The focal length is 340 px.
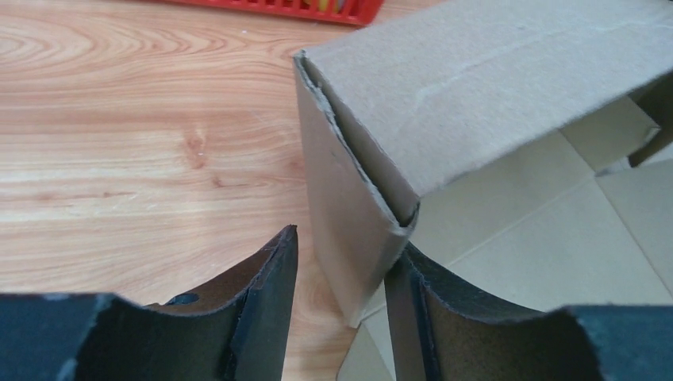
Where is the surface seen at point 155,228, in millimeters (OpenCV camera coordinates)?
(-133, 25, 242)

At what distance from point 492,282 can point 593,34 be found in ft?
0.650

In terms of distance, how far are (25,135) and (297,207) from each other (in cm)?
20.1

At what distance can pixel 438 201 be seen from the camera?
0.899 ft

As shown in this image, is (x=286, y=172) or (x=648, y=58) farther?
(x=286, y=172)

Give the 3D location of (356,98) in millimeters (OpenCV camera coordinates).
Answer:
(3, -23, 85)

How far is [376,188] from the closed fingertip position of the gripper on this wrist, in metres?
0.067

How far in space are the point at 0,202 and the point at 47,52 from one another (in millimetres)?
120

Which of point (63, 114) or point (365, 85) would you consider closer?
point (365, 85)

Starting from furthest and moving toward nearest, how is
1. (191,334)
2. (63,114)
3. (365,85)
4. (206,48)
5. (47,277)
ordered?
1. (206,48)
2. (63,114)
3. (47,277)
4. (365,85)
5. (191,334)

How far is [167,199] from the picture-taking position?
0.249 m

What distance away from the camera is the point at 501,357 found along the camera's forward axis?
48mm

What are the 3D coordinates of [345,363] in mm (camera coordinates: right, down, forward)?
(2, 119, 240)

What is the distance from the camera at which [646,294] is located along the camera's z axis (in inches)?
10.74

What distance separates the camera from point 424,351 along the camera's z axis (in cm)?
7.9

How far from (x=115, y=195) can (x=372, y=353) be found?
0.709 ft

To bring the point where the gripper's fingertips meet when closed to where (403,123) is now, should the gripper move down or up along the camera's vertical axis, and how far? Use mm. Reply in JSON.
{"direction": "up", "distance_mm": 34}

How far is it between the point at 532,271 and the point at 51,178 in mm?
362

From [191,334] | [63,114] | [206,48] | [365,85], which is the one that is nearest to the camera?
[191,334]

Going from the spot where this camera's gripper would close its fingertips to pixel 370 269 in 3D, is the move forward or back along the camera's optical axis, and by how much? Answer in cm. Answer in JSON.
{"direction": "back", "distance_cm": 3.0}

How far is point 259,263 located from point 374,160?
4.6 cm

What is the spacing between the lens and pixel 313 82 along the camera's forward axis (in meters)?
0.095

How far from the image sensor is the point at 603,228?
28.5 cm

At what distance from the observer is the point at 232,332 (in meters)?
0.063

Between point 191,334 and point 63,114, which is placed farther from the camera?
point 63,114

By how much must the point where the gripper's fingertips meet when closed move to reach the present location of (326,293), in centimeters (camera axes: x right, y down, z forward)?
(-1.0, 5.6, 10.2)

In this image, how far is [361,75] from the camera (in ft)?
0.292
